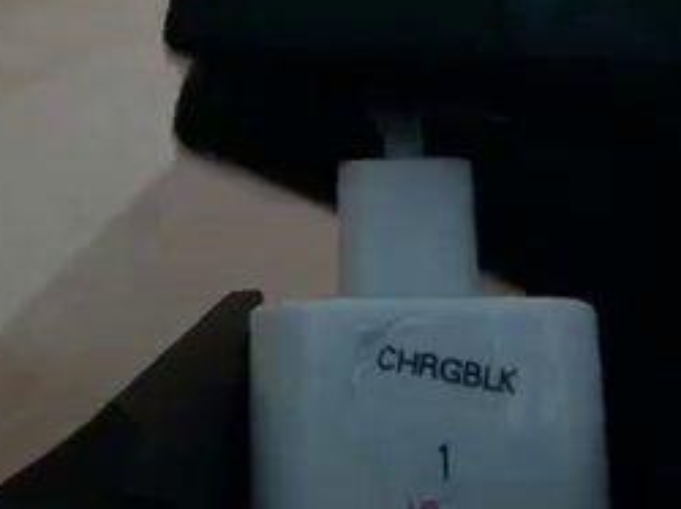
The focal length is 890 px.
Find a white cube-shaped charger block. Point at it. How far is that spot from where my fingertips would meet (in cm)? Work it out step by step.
Where the fingertips would meet: pixel (403, 325), depth ≈ 10.9 cm
White cube-shaped charger block: pixel (431, 474), depth ≈ 6.9 cm
Ahead = object depth − fingertip depth = 6.9 − 10.9 = -4.0 cm
Right of the fingertips ≈ -0.2 cm
Down from the fingertips ≈ 0.5 cm
Total distance = √(ahead² + right² + down²) = √((-4.0)² + (-0.2)² + 0.5²) = 4.0 cm
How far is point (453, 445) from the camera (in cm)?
7.0
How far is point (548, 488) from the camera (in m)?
0.07
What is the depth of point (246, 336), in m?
0.09
